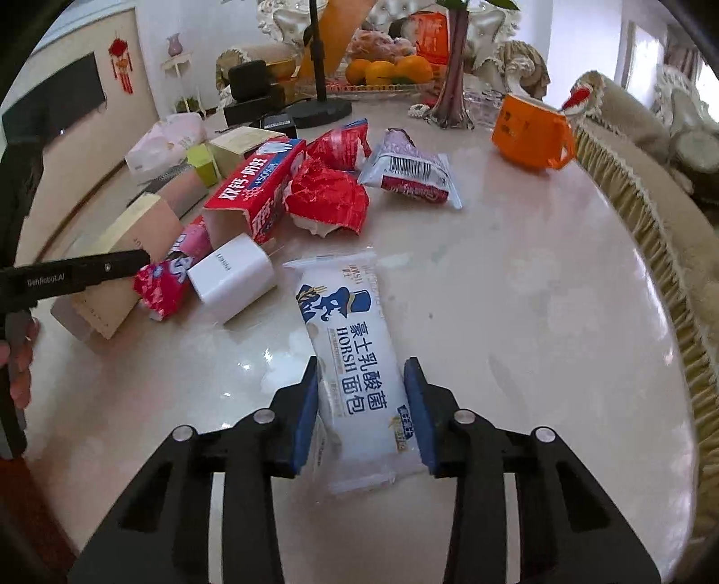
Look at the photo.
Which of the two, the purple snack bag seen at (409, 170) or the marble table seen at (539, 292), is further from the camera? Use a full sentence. For the purple snack bag seen at (409, 170) versus the marble table seen at (539, 292), the deeper object is the purple snack bag.
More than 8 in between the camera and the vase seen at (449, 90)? yes
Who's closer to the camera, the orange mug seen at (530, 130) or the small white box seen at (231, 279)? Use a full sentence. Depth-wise, of the orange mug seen at (530, 130) and the small white box seen at (231, 279), the nearer is the small white box.
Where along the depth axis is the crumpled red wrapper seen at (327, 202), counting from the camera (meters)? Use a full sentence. Seen from the camera, the crumpled red wrapper seen at (327, 202) lies at a depth of 0.169 m.
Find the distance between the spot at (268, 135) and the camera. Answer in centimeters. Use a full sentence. The spot at (268, 135) appears at a camera distance of 21.2 cm.
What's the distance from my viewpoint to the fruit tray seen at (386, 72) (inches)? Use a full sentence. The depth of the fruit tray seen at (386, 72) is 15.6 in.
